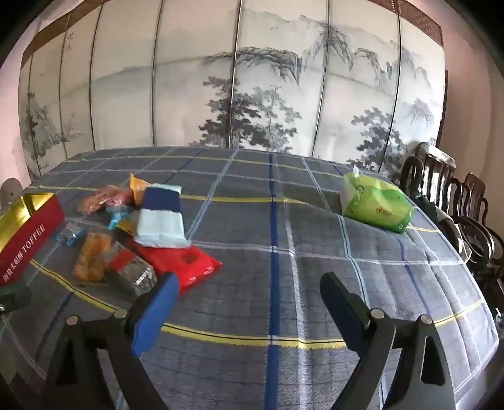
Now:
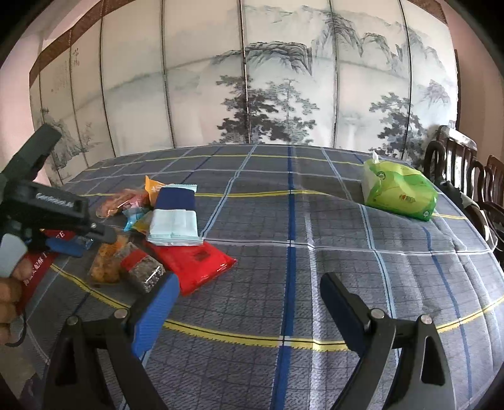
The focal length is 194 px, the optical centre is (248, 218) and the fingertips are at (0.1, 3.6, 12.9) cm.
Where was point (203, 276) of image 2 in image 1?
[191, 278]
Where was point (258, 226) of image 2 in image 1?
[242, 231]
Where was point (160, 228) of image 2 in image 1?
[148, 229]
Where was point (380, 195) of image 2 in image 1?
[358, 207]
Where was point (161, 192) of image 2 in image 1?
[147, 192]
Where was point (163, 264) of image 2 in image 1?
[152, 266]
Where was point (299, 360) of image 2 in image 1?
[287, 358]
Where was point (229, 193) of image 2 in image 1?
[212, 196]
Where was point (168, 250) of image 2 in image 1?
[156, 251]
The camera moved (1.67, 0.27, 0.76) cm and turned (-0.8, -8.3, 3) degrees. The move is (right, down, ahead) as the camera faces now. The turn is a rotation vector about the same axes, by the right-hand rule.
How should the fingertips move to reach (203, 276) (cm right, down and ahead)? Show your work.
In image 1: (191, 278)
Lens distortion: too large to triangulate
Depth by eye ≈ 17.0 cm
Right of the camera ≈ -4.1 cm
Down from the camera ≈ 5.3 cm
From the fingertips = (right, down, depth) - fingertips = (-4.1, 5.3, 17.0) - (0.1, 3.6, 12.9) = (-4.2, 1.7, 4.1) cm
Between the fingers? no
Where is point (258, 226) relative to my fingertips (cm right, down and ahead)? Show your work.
In image 1: (242, 231)
Lens distortion: small
With the camera's turn undone = (242, 231) rotated by (0.8, 8.3, -3) degrees = (271, 228)
Disparity in x = 271 - 258 = 13 px
Pixels from centre = 271 - 248 = 23 px
Depth = (focal length × move right - pixels from centre × move ahead) / disparity = (194 × 1.67 - 23 × 0.76) / 13 = (323.98 - 17.48) / 13 = 306.5 / 13 = 23.6 cm
Right of the camera = (x - centre x) × depth / focal length = (258 - 248) × 23.6 / 194 = 1.2 cm
Down from the camera = (y - centre y) × depth / focal length = (226 - 218) × 23.6 / 194 = 1.0 cm
From the fingertips = (right, down, depth) - fingertips = (1.2, 1.0, 23.6) - (0.1, 3.6, 12.9) = (1.1, -2.6, 10.7) cm
Between the fingers? no
